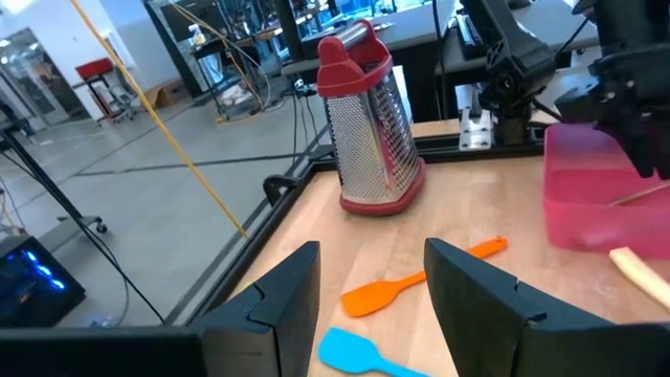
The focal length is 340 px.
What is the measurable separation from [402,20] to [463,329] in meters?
1.131

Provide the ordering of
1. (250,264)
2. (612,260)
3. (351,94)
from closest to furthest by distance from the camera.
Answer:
1. (612,260)
2. (351,94)
3. (250,264)

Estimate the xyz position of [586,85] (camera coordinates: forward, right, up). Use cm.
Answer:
(34.8, 25.8, 11.0)

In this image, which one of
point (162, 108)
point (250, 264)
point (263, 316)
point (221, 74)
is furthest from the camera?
point (162, 108)

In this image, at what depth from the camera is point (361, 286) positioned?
409 millimetres

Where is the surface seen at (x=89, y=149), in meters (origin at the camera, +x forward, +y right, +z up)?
(5.281, -3.906, 0.669)

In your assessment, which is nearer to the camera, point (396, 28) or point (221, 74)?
point (396, 28)

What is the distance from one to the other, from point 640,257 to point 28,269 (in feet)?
8.383

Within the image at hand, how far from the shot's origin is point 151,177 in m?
3.558

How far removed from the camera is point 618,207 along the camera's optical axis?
1.039ft

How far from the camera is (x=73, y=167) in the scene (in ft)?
15.602

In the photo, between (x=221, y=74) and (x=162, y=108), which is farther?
(x=162, y=108)

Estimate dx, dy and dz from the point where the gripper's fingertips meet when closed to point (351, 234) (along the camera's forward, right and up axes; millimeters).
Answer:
(387, 10, -43)

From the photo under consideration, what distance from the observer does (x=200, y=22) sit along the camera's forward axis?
14.164 feet

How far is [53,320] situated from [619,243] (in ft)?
8.486

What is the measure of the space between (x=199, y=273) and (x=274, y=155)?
4.754 ft

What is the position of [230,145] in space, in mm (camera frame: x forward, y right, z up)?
(3732, -1178, 515)

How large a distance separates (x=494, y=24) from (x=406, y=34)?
43.7 cm

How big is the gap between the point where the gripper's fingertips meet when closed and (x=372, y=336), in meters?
0.274

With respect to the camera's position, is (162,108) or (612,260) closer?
(612,260)

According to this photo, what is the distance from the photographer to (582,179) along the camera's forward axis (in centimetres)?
44.9

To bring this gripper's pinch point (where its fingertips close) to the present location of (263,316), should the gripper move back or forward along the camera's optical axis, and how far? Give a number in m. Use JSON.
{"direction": "back", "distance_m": 0.049}

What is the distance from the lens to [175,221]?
2590mm

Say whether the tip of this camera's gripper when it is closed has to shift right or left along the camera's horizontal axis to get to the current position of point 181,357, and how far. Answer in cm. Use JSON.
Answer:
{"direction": "left", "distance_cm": 2.7}

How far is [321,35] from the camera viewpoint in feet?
3.108

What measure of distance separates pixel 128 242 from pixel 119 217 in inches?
21.61

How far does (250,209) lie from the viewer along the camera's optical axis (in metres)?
2.420
